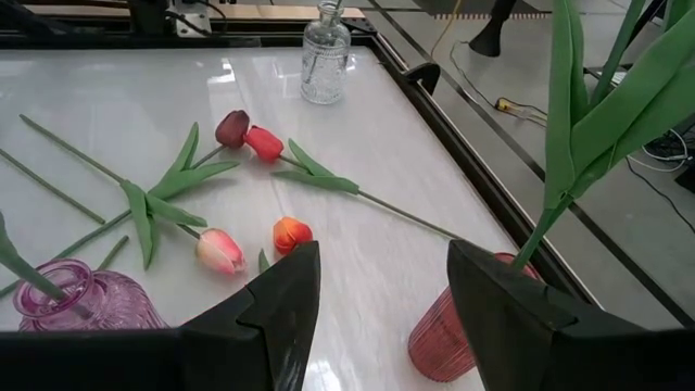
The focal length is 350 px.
(1) If the gripper were directly over the thin green stem at (23, 167) but should be over the pink tulip at (218, 251), which way should it shift to correct the error, left or right?
Solution: right
(2) If the red tulip at (266, 144) got shoved away from the red vase at (442, 358), would it move to the right from the camera's view?
Solution: no
(3) If the image centre were the origin and the x-axis pointed right, would the pink tulip at (218, 251)'s x value be negative or positive?
Solution: negative
(4) To reach the thin green stem at (23, 167) starting at the red tulip at (266, 144), which would be the wrong way to move in the image, left or right?
Solution: right
